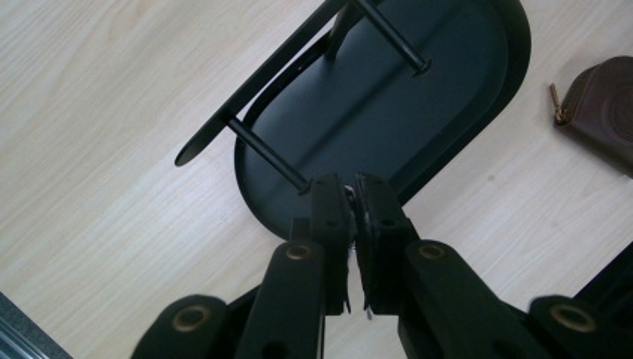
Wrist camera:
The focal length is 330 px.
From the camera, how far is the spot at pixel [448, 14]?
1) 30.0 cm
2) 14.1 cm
1) 30.0 cm
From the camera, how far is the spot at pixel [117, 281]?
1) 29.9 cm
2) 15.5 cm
1) 29.9 cm
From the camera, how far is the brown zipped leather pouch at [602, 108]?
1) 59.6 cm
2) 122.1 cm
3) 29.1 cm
3) 29.1 cm
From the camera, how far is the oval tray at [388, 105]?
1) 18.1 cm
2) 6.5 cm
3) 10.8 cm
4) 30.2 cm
4) 30.2 cm
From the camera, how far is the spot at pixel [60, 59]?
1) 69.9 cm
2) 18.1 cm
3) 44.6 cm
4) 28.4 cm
4) 28.4 cm
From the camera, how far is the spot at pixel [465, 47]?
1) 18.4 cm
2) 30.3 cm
2) 30.3 cm
